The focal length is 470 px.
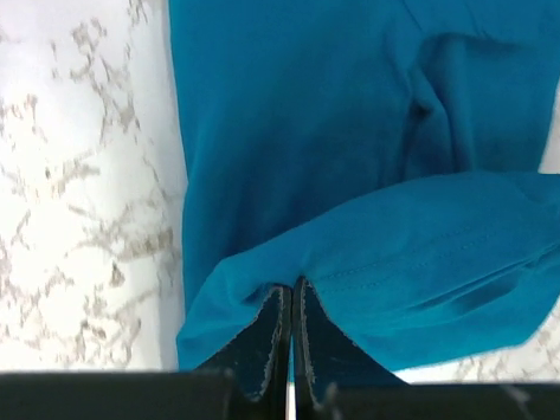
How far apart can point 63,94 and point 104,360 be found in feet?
0.42

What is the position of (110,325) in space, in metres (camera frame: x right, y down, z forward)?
(-0.081, 0.056, 0.223)

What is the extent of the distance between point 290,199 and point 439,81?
0.09m

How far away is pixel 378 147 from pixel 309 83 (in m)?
0.05

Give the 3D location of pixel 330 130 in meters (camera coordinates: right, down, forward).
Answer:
(0.022, -0.034, 0.204)

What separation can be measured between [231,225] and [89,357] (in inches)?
3.92

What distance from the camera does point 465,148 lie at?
221 millimetres

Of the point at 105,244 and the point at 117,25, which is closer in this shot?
the point at 117,25

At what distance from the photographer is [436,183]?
0.600 ft

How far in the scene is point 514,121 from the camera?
0.23 meters

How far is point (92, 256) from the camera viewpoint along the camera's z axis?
209 mm

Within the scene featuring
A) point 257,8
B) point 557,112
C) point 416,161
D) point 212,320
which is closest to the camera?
point 257,8

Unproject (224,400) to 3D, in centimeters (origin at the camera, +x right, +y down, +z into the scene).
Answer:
(-0.4, 1.4, 3.4)

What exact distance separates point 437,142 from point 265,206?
0.286 feet

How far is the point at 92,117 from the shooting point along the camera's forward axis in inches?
7.45

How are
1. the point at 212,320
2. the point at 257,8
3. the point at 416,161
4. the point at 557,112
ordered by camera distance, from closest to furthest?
1. the point at 257,8
2. the point at 212,320
3. the point at 416,161
4. the point at 557,112

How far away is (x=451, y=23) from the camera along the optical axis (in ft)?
0.64

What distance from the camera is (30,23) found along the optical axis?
0.17 metres

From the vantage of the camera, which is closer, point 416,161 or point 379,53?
point 379,53

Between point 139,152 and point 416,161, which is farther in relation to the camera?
point 416,161

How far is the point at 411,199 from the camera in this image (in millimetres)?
174

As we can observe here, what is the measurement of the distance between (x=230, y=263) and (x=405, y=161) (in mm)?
103

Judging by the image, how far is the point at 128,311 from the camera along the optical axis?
223mm
